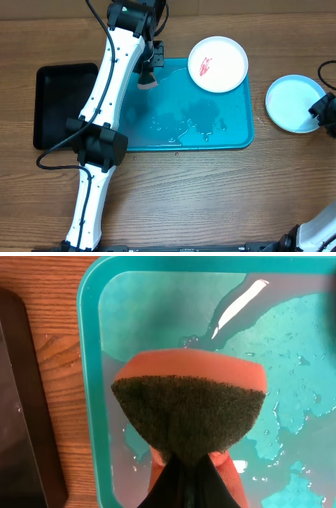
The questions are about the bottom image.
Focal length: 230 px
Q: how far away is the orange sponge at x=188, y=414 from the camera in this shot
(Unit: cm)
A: 8.6 centimeters
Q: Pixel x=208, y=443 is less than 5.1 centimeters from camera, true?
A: no
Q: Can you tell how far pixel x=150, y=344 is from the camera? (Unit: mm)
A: 229 millimeters
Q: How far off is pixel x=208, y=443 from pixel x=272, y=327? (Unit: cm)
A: 17.0 centimeters
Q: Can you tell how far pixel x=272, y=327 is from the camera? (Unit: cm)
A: 21.2 centimeters
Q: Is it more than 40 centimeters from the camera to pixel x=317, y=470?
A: no
